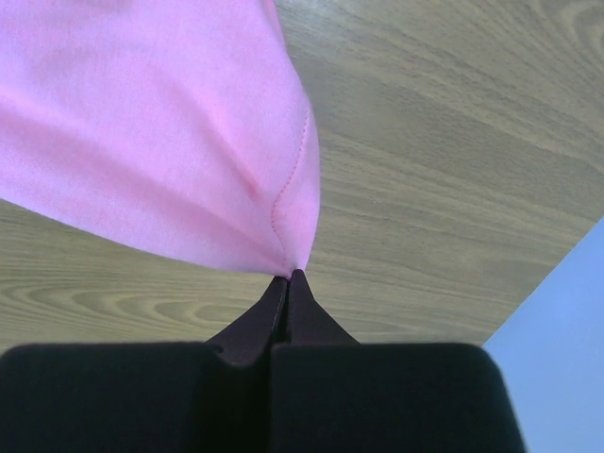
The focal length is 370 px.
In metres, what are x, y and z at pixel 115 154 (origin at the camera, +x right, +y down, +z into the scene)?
(-0.077, -0.031, 0.151)

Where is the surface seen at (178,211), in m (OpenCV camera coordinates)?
(-0.056, -0.008, 0.166)

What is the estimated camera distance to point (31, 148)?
0.471 feet

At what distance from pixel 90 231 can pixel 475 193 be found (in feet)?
0.67

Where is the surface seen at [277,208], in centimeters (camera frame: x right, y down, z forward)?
(-1.2, -1.0, 17.2)

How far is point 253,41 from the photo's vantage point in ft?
0.46

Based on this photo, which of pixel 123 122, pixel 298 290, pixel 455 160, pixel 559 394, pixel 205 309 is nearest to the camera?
pixel 298 290

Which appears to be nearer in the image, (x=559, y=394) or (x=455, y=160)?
(x=455, y=160)

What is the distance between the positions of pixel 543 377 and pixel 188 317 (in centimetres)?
26.1

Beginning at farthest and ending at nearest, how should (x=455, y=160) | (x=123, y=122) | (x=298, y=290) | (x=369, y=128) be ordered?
(x=455, y=160) > (x=369, y=128) > (x=123, y=122) > (x=298, y=290)

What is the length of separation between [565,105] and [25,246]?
0.919ft

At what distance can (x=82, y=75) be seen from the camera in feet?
0.44

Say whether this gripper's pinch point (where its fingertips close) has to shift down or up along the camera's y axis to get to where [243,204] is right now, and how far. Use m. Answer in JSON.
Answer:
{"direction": "up", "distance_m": 0.030}

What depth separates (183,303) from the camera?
0.21 metres

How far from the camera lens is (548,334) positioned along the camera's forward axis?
0.28 meters

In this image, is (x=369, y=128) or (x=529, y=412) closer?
(x=369, y=128)

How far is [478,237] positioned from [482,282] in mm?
47

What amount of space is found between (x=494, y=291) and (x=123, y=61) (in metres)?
0.28

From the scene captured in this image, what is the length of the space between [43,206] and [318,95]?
12.7 centimetres

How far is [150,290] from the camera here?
0.666ft

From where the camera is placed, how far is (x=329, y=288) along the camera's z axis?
0.23 m

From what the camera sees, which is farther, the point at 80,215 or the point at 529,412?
the point at 529,412

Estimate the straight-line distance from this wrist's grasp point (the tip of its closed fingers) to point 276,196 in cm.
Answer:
4.0

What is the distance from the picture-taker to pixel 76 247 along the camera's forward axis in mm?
178

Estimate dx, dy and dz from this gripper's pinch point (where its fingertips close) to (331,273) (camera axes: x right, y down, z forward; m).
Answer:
(0.022, 0.007, 0.078)

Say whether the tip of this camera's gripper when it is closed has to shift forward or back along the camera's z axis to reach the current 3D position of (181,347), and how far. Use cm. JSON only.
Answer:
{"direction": "back", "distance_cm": 11.5}

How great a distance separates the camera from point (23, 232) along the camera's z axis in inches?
6.59
